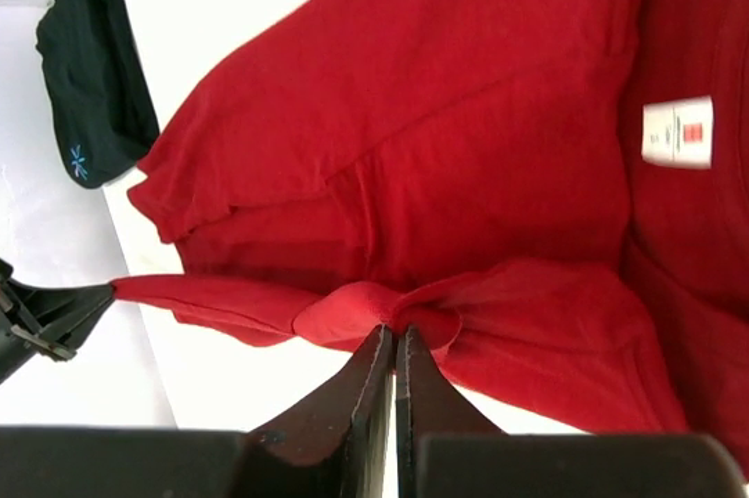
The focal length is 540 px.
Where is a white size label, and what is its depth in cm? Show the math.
Position in the image: (679, 126)
Opposite edges: (644, 130), (711, 133)
Size in the image = sqrt((711 - 644)^2 + (133 - 130)^2) = 67 px
True size: about 2.6 cm
Distance = focal length * true size / size in the image = 540 * 2.6 / 67 = 21.0 cm
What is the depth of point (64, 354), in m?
0.592
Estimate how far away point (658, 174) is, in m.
0.224
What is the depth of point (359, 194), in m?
0.360
